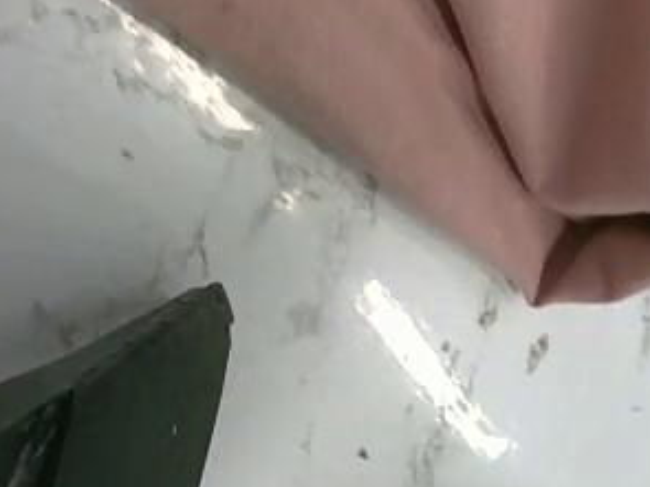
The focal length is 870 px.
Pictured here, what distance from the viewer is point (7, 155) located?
0.138 m

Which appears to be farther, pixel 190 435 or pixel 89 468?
pixel 190 435

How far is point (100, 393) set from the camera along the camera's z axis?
0.106 metres

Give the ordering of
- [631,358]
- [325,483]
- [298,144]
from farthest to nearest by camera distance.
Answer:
[631,358] > [325,483] > [298,144]

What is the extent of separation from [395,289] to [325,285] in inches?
0.76

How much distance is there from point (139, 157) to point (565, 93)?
89 millimetres

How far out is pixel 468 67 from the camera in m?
0.177

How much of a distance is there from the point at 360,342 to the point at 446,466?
0.049 m

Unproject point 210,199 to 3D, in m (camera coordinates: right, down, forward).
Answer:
(-0.020, -0.008, 0.160)

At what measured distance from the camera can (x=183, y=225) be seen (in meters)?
0.158

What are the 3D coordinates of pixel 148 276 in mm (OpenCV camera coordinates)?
(-29, 5, 157)

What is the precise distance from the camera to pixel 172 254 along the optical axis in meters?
0.158

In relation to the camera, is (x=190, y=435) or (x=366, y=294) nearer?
(x=190, y=435)

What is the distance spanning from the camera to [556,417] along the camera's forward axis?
0.789ft

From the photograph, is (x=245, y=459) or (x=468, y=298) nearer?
(x=245, y=459)

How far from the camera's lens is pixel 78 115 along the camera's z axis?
0.467ft

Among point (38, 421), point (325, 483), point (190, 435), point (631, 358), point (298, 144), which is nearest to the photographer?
point (38, 421)

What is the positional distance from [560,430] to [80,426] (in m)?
0.174

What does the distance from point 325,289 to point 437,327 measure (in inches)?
1.40

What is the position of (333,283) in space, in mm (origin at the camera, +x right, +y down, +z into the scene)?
(2, 8, 180)

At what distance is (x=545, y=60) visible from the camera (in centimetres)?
17.7

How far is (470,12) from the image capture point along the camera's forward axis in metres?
0.166

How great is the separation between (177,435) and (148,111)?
53 millimetres
